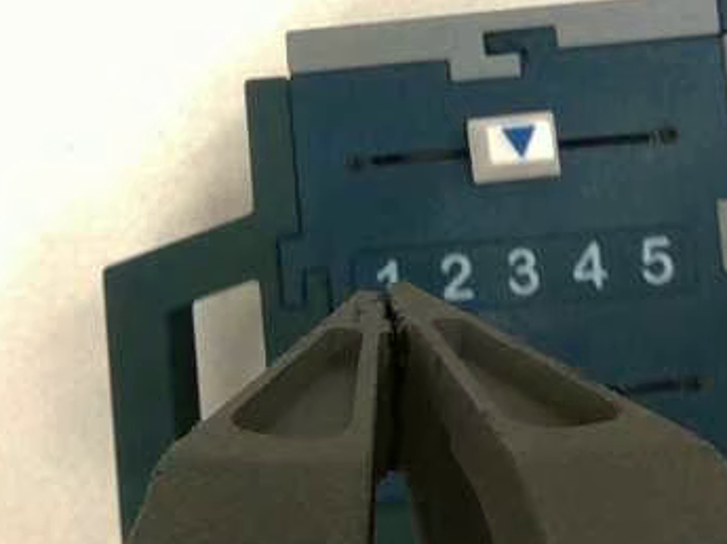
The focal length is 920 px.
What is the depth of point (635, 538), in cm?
7.1
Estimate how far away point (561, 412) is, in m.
0.093
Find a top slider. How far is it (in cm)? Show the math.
Pixel: (513, 144)
Edges: (468, 152), (556, 143)
Span in the image = √((556 − 468)² + (152 − 143)²) = 88 px
Actual span ≈ 1.9 cm
Depth = focal length × actual span / span in the image = 920 × 1.9 / 88 = 19.9 cm
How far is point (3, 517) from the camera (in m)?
0.300
